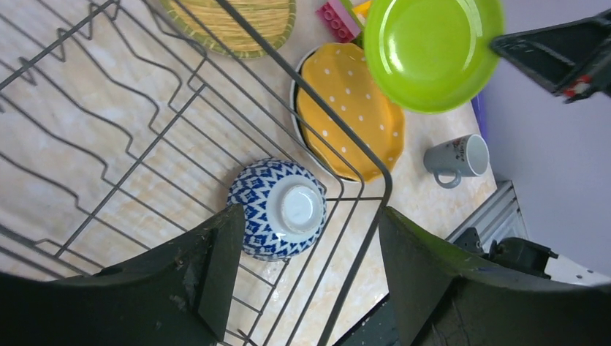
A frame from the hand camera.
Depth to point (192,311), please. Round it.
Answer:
9 centimeters.
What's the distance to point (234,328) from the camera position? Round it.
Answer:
35 centimeters.
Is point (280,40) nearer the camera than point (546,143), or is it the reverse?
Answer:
Point (280,40).
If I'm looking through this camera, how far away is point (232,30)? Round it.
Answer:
37 centimeters.
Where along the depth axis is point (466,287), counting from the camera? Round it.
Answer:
7 centimeters.
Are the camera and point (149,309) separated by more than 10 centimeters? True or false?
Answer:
False.
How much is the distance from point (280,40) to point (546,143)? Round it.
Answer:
61 centimeters.
